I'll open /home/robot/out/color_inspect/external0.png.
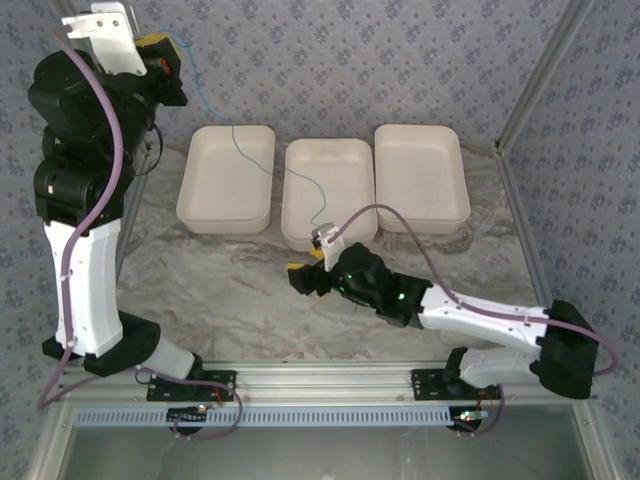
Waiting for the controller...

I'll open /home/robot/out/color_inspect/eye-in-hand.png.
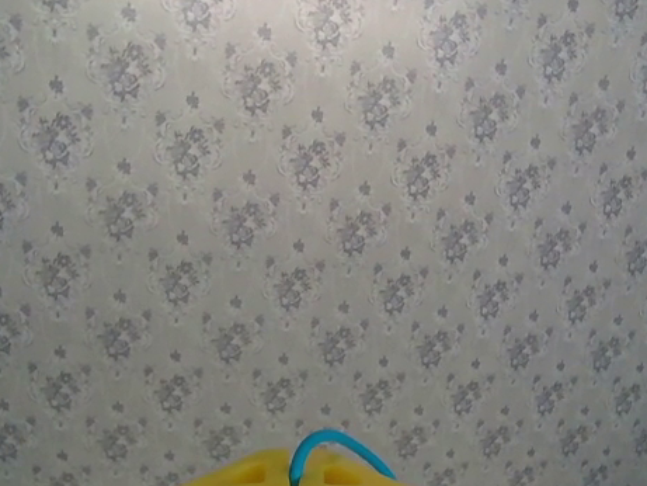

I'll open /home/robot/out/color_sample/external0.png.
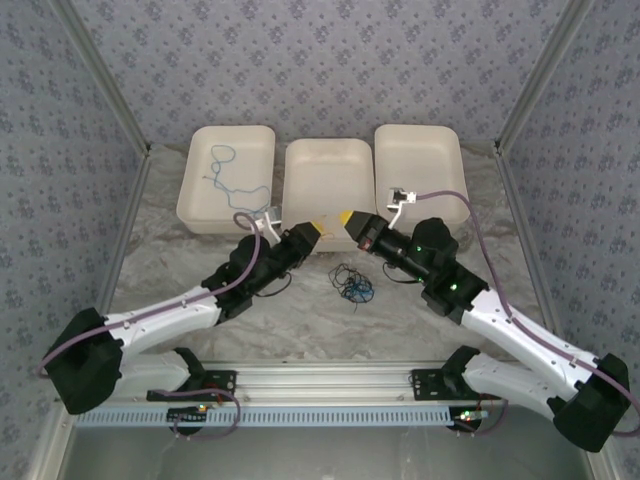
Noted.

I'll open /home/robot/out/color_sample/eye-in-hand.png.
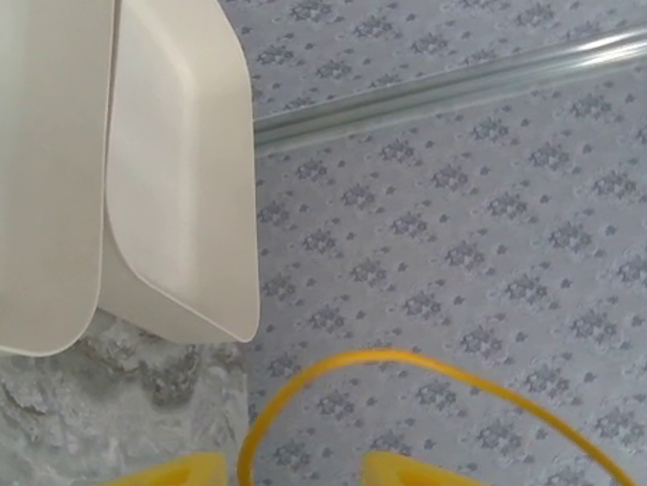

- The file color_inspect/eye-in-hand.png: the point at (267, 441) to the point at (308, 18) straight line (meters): 0.45
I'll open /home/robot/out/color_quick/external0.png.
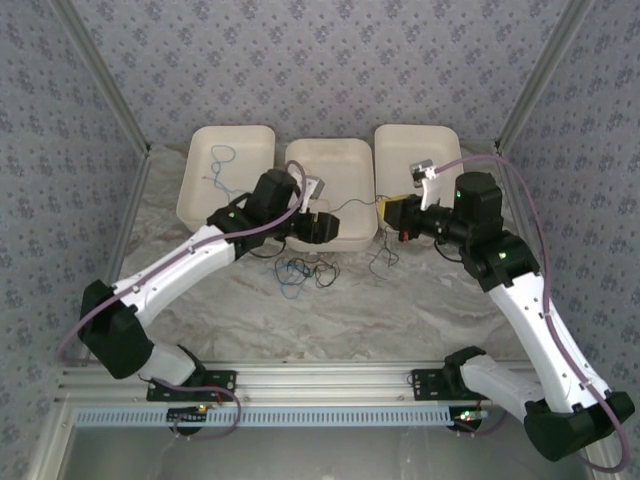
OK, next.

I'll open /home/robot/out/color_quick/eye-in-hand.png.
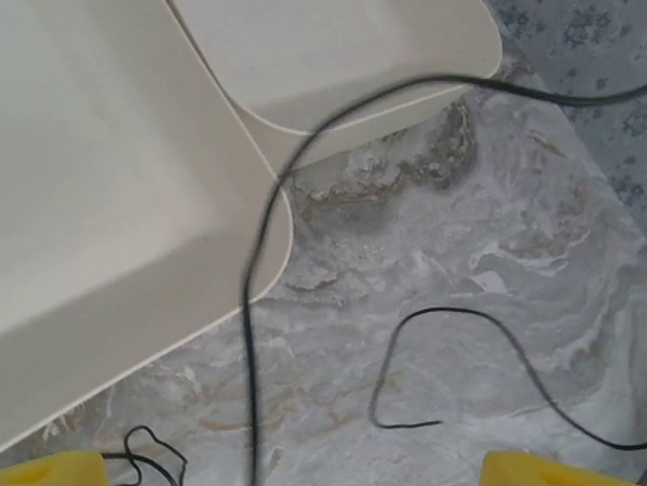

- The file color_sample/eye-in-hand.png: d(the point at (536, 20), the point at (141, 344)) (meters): 0.62
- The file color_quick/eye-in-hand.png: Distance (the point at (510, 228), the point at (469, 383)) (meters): 0.15
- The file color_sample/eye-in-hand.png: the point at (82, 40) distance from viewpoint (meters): 0.36
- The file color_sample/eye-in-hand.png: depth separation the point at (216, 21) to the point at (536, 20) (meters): 0.13
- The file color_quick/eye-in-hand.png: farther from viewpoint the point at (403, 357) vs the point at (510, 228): point at (510, 228)
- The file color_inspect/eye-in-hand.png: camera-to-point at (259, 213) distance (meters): 0.54
